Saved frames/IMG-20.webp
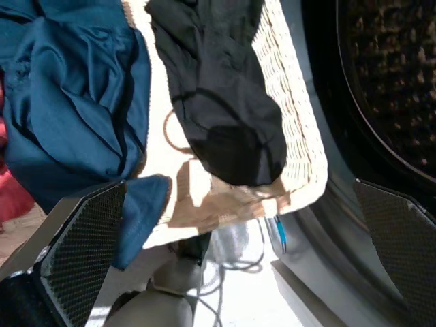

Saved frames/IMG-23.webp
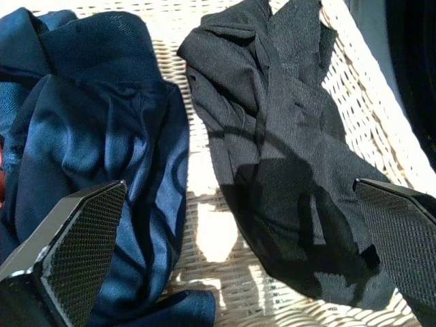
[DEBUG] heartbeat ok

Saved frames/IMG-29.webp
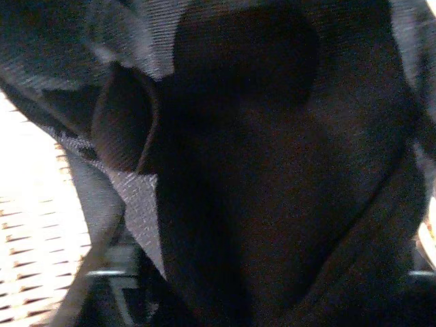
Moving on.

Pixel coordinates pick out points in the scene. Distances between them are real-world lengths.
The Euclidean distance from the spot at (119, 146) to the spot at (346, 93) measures 2.9 inches.
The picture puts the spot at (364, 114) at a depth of 3.4 inches.
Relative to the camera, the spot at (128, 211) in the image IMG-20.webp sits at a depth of 9.6 inches.
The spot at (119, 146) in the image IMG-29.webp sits 3.0 inches from the camera.
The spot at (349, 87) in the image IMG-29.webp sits 3.5 inches from the camera.
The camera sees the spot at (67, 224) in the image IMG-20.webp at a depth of 2.7 inches.
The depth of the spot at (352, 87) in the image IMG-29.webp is 3.5 inches.
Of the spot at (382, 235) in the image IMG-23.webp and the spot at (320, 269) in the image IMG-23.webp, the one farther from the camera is the spot at (320, 269) in the image IMG-23.webp.
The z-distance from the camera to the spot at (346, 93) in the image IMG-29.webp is 3.5 inches.
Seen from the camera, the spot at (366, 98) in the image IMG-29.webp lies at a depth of 3.5 inches.
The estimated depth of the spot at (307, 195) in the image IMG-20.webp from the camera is 11.2 inches.
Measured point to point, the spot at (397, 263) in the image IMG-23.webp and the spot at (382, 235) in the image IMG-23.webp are 0.4 inches apart.
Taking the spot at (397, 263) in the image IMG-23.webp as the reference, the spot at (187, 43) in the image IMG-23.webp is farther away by 4.2 inches.
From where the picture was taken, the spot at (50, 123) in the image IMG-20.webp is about 9.4 inches away.
